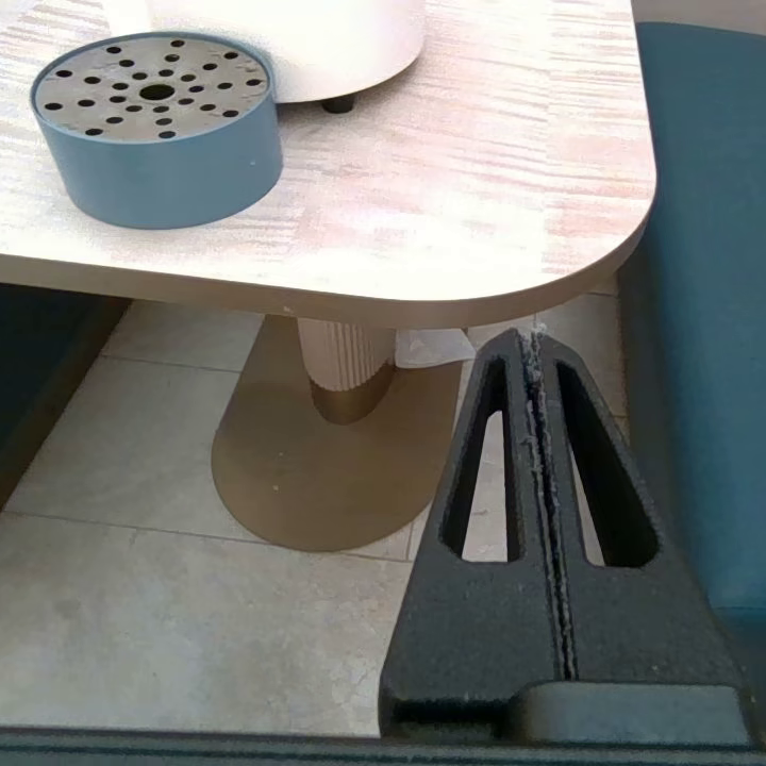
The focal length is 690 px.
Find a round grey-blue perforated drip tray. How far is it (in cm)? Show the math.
Location: (154, 102)
Endpoints: (49, 145), (275, 114)
Apparent span = sqrt((275 - 49)^2 + (145 - 114)^2) = 228 px
Real span: about 11.1 cm
Depth = focal length * real span / apparent span = 690 * 11.1 / 228 = 33.6 cm
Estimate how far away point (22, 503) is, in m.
1.065
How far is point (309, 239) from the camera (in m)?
0.363
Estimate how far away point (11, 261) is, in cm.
34.2
